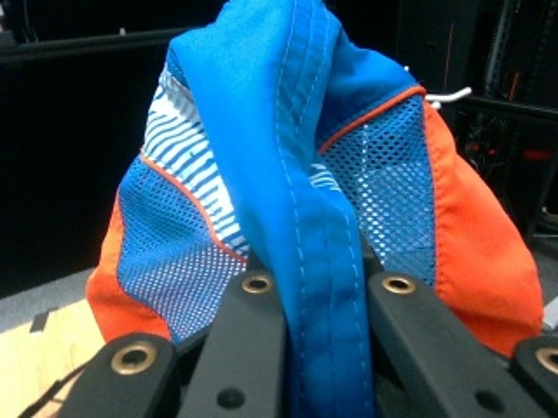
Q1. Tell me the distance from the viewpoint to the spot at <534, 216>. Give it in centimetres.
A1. 165.2

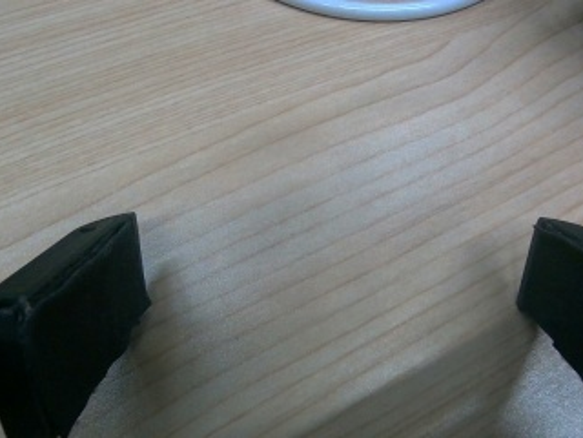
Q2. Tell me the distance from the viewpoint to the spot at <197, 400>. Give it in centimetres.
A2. 8.8

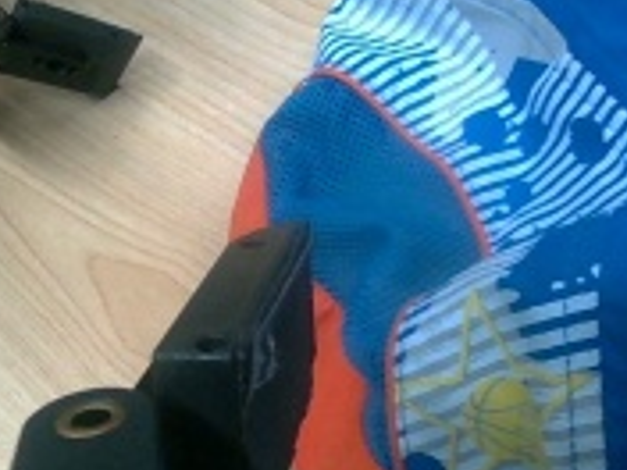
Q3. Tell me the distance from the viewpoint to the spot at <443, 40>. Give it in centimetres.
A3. 19.0

